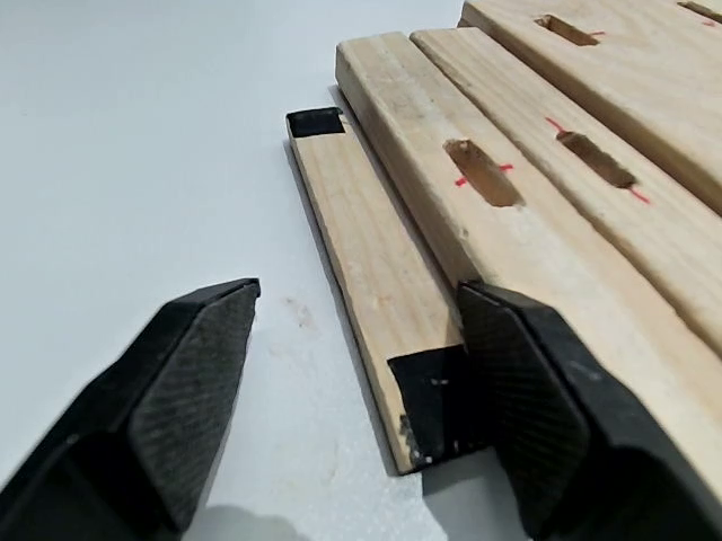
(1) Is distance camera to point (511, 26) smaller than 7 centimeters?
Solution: No
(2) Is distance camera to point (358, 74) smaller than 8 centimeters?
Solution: No
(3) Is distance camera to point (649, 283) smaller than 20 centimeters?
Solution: Yes
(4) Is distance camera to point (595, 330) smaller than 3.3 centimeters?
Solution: No
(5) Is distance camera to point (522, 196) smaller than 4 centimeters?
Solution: No
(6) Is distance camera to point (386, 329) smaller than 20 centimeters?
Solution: Yes
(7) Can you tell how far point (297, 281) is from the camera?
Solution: 10.9 centimeters
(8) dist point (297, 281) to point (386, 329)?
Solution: 3.5 centimeters
